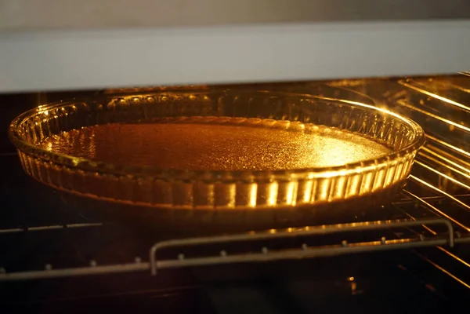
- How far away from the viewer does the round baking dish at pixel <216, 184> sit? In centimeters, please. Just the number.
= 54.1
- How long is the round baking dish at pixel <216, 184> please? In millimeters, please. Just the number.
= 265
